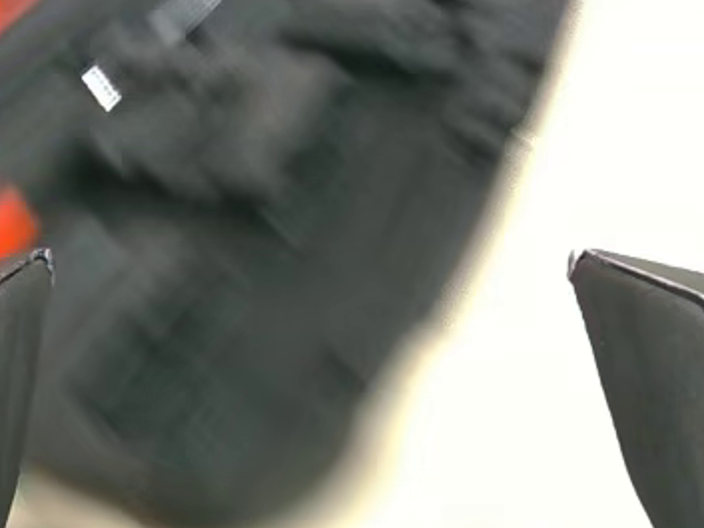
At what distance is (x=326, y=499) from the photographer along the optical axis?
144 millimetres

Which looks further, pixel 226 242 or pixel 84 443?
pixel 226 242

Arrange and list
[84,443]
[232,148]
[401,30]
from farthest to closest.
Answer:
1. [401,30]
2. [232,148]
3. [84,443]

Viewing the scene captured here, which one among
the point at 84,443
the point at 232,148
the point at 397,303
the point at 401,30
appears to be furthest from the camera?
the point at 401,30

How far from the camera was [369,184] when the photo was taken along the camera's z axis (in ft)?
0.640

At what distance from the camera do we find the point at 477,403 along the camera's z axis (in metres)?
0.159

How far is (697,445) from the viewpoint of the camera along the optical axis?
0.082 meters

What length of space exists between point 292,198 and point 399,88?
0.056 m

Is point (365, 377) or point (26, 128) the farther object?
point (26, 128)

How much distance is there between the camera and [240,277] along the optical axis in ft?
0.574

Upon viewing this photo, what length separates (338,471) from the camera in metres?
0.148

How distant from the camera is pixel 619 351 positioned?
0.098 meters

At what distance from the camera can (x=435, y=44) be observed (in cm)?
23.4

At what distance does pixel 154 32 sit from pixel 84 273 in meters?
0.110

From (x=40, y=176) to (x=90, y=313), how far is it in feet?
0.183

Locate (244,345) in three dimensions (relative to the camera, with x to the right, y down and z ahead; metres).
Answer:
(-0.022, 0.016, 0.159)

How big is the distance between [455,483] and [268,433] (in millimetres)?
35

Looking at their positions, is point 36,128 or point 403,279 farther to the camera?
point 36,128

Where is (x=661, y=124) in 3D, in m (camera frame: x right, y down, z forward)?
(0.084, -0.038, 0.226)

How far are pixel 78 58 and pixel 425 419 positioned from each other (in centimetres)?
15.1

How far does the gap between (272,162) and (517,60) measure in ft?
0.243

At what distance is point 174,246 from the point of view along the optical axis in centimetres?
17.8

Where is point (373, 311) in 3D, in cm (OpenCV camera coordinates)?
(0.4, 0.9, 15.7)
